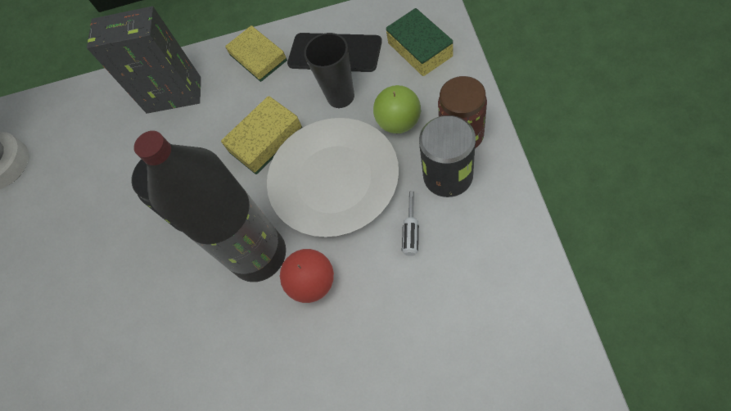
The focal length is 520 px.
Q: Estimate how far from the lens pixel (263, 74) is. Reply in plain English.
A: Somewhere near 91.4 cm.
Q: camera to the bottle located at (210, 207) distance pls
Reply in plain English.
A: That's 56.2 cm.
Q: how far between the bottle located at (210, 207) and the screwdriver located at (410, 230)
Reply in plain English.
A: 29.0 cm
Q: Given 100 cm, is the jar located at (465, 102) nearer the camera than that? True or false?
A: True.
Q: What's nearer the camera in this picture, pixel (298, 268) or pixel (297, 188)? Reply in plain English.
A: Looks like pixel (298, 268).
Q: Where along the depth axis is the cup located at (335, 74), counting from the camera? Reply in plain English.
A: It's about 78.4 cm away.
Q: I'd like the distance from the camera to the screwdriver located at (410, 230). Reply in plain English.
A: I'd estimate 73.7 cm.
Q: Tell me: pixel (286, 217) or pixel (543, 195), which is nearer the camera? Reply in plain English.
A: Pixel (286, 217), by the look of it.
